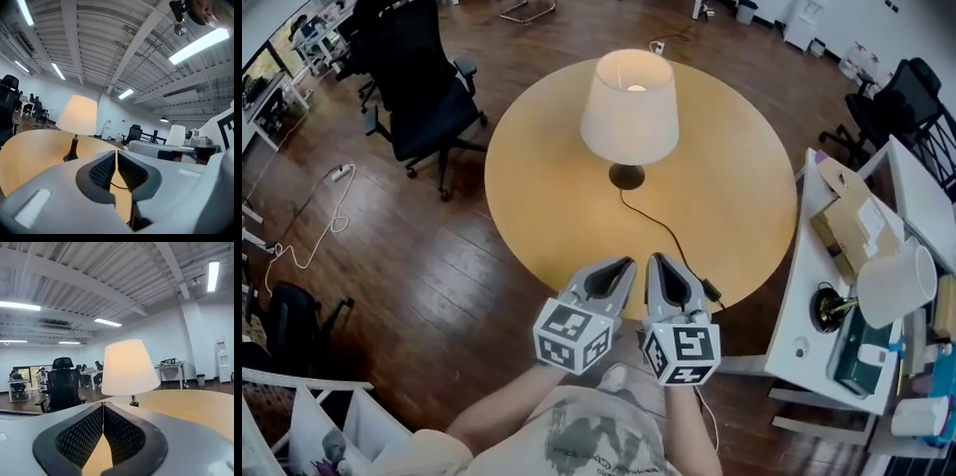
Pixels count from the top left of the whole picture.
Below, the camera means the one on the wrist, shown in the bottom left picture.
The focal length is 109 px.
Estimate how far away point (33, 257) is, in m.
1.381
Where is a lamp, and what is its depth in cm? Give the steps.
Pixel: (129, 369)
Edge pixels: (130, 396), (134, 338)
Span in pixels = sqrt((134 - 130)^2 + (396 - 338)^2) = 58 px
Actual span ≈ 17.9 cm
Depth = focal length * actual span / span in pixels = 109 * 17.9 / 58 = 33.6 cm
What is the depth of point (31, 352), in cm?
481.5
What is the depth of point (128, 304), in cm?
324.3
